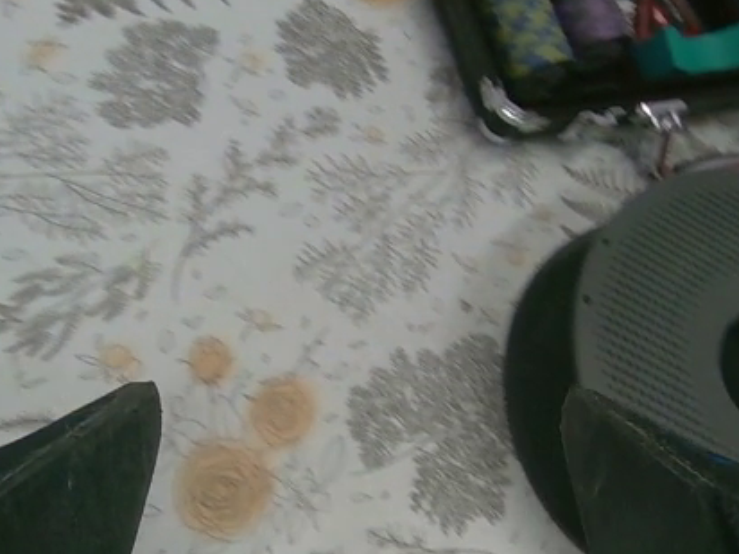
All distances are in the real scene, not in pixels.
- dist pixel column 495, row 445 to pixel column 56, row 101: 260 mm.
- estimated depth of pixel column 56, row 101: 327 mm.
- estimated depth of pixel column 34, row 36: 334 mm.
- lens-to-pixel column 495, row 445 distance: 331 mm.
- pixel column 307, row 52 depth estimate: 375 mm.
